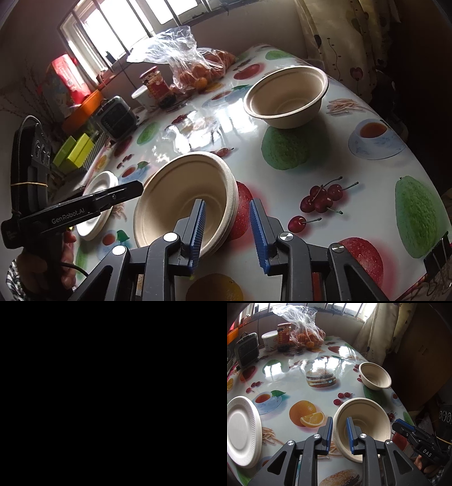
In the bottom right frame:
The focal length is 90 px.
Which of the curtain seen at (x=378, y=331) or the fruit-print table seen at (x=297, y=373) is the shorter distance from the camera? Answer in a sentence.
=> Between the fruit-print table seen at (x=297, y=373) and the curtain seen at (x=378, y=331), the nearer to the camera turns out to be the fruit-print table.
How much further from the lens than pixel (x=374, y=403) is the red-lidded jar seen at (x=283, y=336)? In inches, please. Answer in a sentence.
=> The depth gap between pixel (x=374, y=403) and the farther red-lidded jar seen at (x=283, y=336) is 2.1 inches.
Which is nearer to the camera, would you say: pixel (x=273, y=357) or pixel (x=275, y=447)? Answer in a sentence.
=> For pixel (x=273, y=357) versus pixel (x=275, y=447), closer to the camera is pixel (x=275, y=447).
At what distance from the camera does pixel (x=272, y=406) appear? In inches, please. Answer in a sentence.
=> From the viewpoint of this photo, pixel (x=272, y=406) is 6.4 inches away.
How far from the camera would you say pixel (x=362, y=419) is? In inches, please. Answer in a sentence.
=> In camera coordinates, pixel (x=362, y=419) has a depth of 7.8 inches.
